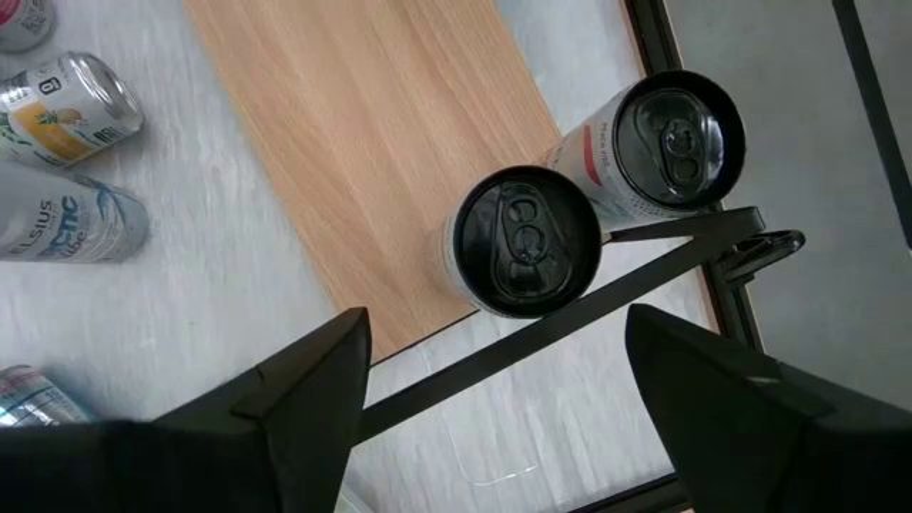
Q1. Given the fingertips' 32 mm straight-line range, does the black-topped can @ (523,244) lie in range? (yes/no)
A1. No

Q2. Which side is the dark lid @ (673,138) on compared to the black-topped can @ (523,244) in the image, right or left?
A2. Right

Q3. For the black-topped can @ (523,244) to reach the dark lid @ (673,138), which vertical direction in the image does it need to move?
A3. Up

